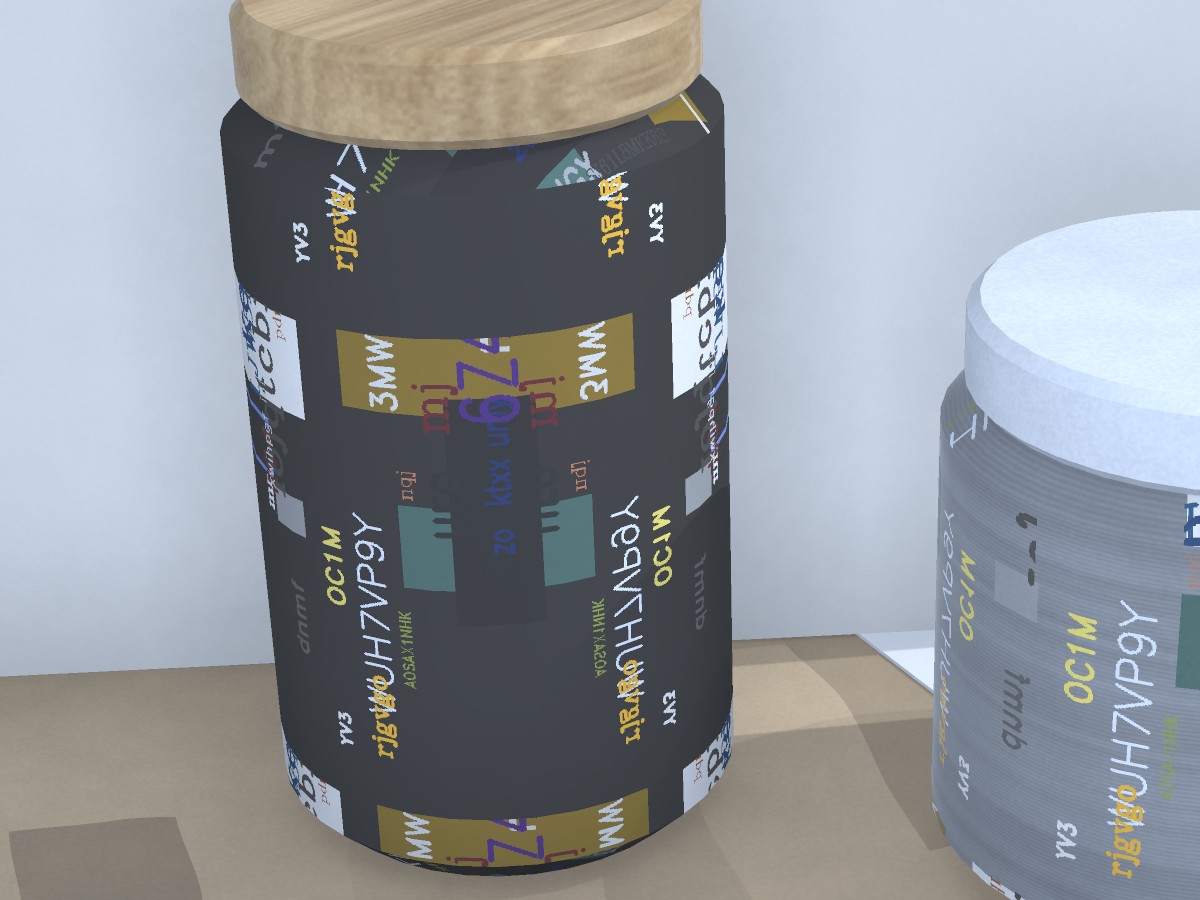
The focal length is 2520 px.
In this image, point (1033, 95) is behind the jar at (488, 416) by roughly 65 mm.
In this image, point (17, 8) is behind point (585, 103) by roughly 63 mm.
The range from the camera to point (1093, 685) is 363 mm.
A string stretched from the jar at (488, 416) to point (1093, 685) would measure 96 mm.
Looking through the camera, point (281, 484) is about 393 mm away.
